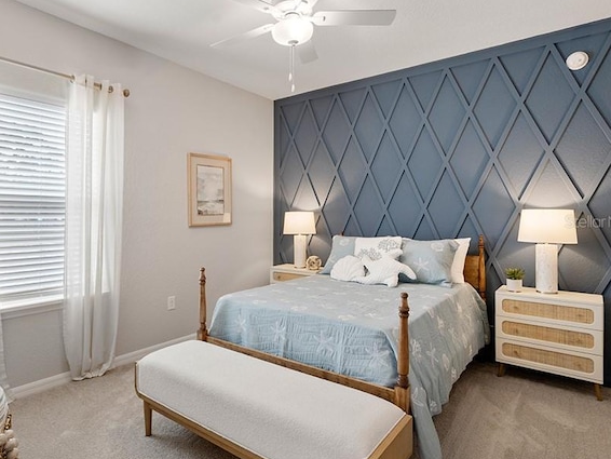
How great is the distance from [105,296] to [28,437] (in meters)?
1.08

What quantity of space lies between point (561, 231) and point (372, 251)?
1395 millimetres

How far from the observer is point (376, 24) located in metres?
2.20

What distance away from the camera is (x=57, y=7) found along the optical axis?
2.56m

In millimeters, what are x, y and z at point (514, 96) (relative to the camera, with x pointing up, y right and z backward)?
(1128, 1766, -3242)

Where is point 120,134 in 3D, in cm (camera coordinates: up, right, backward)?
(78, -152, -302)

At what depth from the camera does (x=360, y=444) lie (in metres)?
1.42

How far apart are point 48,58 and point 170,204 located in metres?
1.47

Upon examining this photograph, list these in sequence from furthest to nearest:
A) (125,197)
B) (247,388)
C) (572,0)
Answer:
(125,197)
(572,0)
(247,388)

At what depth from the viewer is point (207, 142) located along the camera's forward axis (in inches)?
154

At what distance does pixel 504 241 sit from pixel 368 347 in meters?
2.05

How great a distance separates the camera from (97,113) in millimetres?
2882

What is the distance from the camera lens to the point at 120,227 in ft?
9.95

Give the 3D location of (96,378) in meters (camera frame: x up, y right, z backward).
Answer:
(-1.15, -1.62, -2.90)

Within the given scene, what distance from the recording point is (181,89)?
143 inches

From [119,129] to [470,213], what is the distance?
313 cm

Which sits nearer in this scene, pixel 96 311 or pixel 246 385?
pixel 246 385

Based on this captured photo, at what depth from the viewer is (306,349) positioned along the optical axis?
2134mm

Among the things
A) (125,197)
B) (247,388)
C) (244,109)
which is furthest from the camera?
(244,109)

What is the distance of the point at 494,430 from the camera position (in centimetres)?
230

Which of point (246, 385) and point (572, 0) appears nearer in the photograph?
point (246, 385)

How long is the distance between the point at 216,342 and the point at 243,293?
39 centimetres
